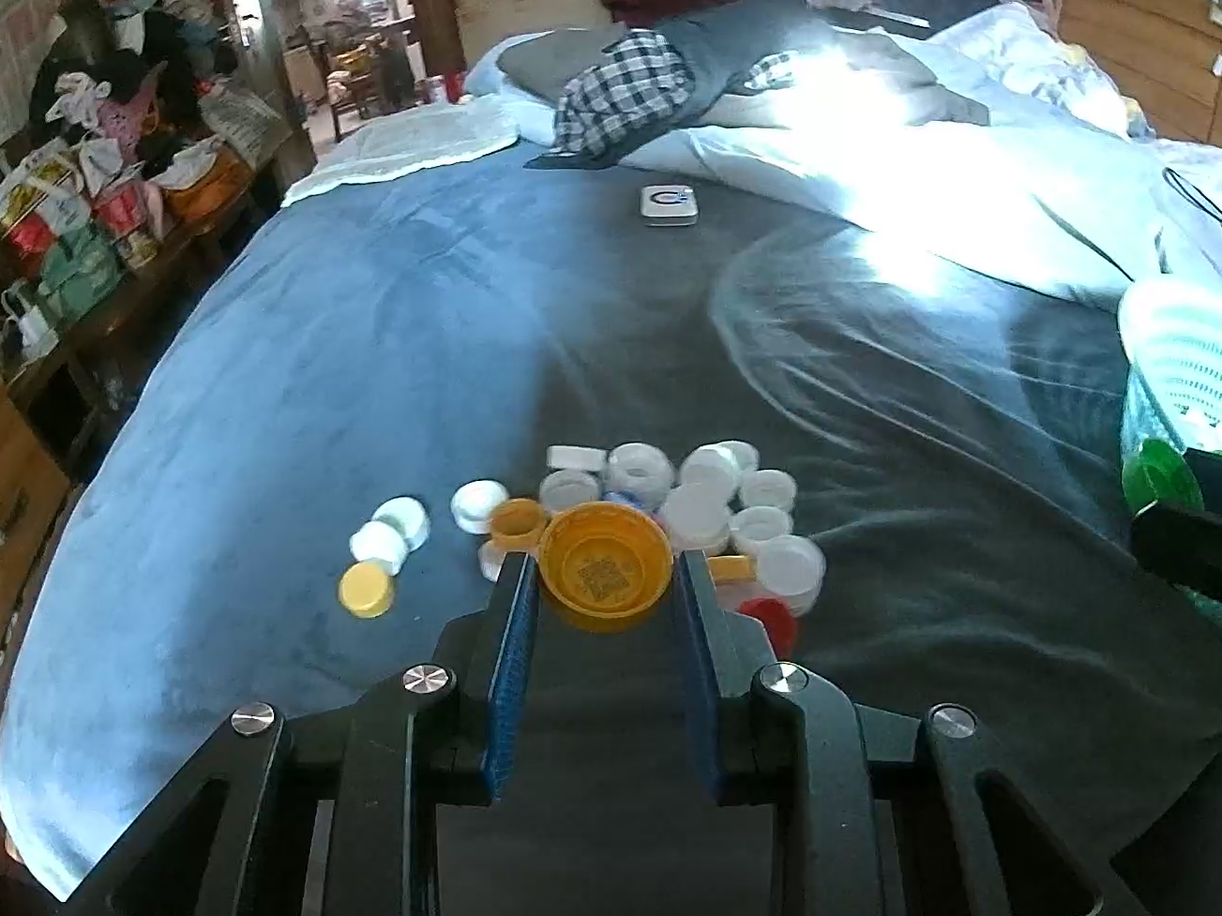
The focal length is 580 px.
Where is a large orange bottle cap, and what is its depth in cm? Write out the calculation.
Position in the image: (604, 563)
Edge pixels: (547, 591), (665, 535)
Apparent size = √((665 - 547)² + (591 - 535)²) = 131 px
True size ≈ 2.8 cm
Depth = focal length · true size / apparent size = 580 · 2.8 / 131 = 12.4 cm
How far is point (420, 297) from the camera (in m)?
0.501
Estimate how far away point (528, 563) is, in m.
0.116
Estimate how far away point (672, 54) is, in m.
0.678
